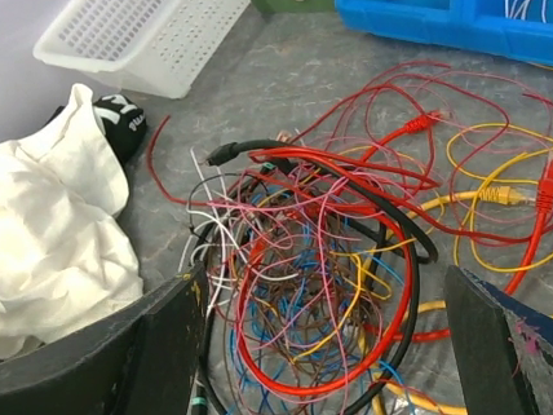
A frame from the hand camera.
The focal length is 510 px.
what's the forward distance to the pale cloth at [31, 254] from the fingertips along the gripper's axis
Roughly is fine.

Approximately 8 in

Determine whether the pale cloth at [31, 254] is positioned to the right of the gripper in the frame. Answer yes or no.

No

